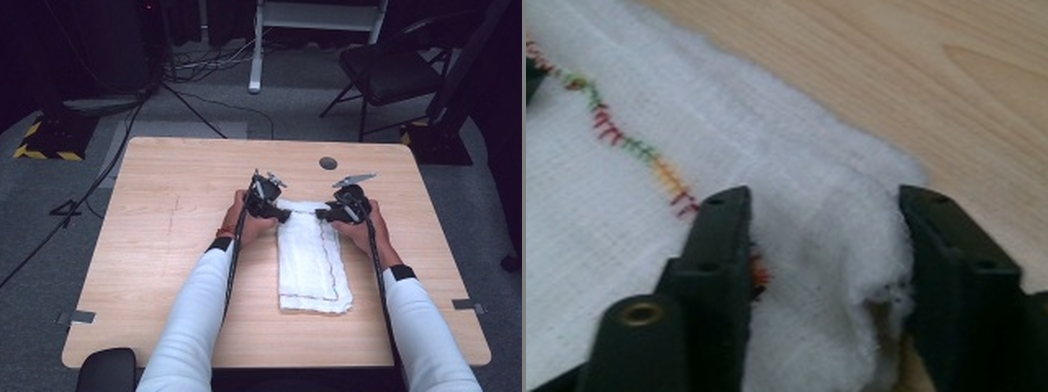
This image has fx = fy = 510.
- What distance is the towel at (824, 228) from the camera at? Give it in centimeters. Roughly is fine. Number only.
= 9
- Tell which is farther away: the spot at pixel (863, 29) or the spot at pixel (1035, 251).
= spot at pixel (863, 29)
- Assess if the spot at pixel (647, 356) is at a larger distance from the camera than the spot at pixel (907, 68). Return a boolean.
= False
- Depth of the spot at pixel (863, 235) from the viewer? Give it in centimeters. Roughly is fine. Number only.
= 8
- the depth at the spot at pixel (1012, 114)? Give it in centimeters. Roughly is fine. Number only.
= 13
